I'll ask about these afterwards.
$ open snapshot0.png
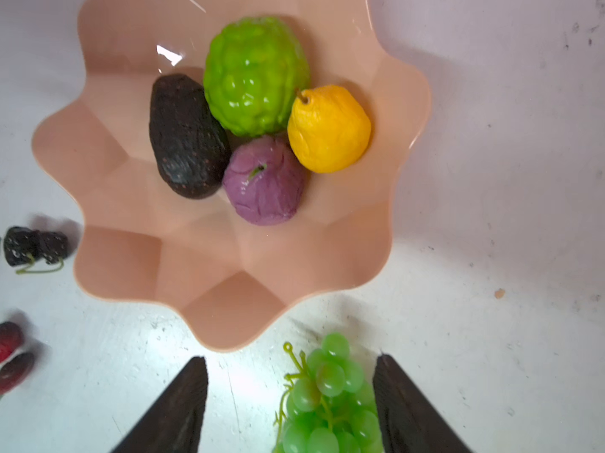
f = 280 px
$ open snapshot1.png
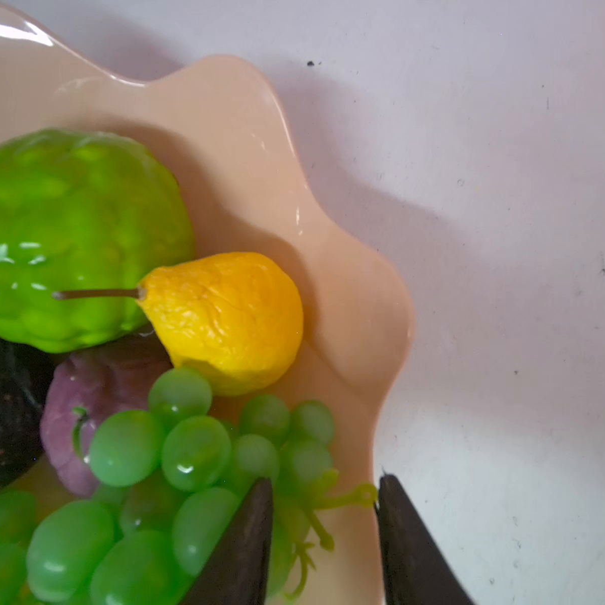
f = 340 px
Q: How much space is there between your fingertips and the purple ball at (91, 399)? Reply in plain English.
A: Measured from the fingertips, the purple ball at (91, 399) is 83 millimetres away.
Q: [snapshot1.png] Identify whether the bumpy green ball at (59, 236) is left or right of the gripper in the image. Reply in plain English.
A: The side of the gripper that the bumpy green ball at (59, 236) is on is the left.
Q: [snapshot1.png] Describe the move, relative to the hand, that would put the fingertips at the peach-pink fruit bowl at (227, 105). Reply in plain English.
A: My fingers reach the peach-pink fruit bowl at (227, 105) once I move 35 millimetres to the left, 92 millimetres up and 81 millimetres forward.
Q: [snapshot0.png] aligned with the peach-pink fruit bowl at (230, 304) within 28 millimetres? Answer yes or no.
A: no
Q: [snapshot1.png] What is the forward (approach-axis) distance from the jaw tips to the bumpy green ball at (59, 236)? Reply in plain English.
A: Counting only the direction the gripper points, the bumpy green ball at (59, 236) is ahead of the jaw tips by 34 millimetres.
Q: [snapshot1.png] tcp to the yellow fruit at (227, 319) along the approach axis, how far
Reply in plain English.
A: Moving straight along its axis, the tool tip reaches the level of the yellow fruit at (227, 319) after 34 millimetres.
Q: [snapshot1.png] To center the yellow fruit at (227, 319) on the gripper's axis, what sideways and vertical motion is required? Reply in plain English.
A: Getting the TCP in line with the yellow fruit at (227, 319) takes 31 millimetres to the left and 33 millimetres up.
